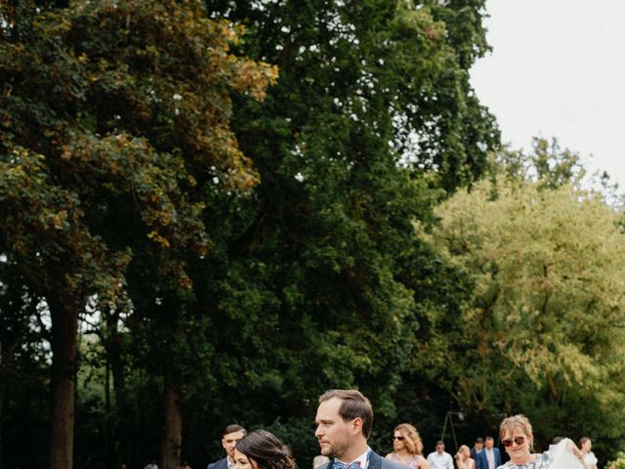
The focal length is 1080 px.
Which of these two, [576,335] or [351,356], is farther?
[576,335]

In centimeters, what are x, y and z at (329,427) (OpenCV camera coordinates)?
(9, 104, 583)

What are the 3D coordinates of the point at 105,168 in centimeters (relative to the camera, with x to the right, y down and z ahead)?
(-343, -110, 1791)

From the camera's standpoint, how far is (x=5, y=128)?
17.8 m

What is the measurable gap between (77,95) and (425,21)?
35.0 feet

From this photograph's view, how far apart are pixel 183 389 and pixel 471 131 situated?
13251 mm

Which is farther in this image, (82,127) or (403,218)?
(403,218)

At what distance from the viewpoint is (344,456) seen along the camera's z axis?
580cm

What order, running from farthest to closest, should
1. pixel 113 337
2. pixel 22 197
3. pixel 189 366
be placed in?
pixel 113 337 → pixel 189 366 → pixel 22 197

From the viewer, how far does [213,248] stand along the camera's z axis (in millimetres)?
24109

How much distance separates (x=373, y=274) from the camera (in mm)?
24875

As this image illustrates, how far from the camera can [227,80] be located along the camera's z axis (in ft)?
64.6

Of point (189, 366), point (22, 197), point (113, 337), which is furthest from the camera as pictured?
point (113, 337)

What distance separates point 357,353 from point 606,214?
14.3m

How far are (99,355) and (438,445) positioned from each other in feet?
46.4

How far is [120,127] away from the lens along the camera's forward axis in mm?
20094

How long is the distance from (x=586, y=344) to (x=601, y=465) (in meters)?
5.96

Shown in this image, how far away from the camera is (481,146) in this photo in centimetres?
3300

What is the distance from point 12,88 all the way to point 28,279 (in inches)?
202

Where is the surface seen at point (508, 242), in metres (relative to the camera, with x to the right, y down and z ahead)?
(6.51, 0.28, 35.81)

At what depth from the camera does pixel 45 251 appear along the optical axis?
1745 centimetres

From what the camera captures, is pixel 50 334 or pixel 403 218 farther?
pixel 50 334

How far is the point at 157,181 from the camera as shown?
18.7 m
